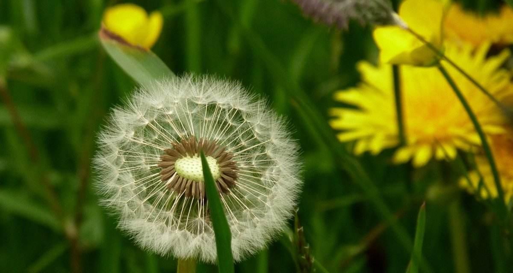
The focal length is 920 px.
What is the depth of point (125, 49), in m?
0.219
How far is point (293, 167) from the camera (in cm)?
21.0
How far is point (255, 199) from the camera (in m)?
0.213
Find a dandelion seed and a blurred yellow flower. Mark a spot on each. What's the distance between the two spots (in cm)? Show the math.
Dandelion seed: at (175, 167), depth ≈ 20.0 cm
Blurred yellow flower: at (133, 25), depth ≈ 23.4 cm
Gap in the image plane ≈ 3.8 cm
Depth gap = 23.4 - 20.0 = 3.4 cm
Distance = √(gap in the image plane² + depth gap²) = √(3.8² + 3.4²) = 5.1 cm
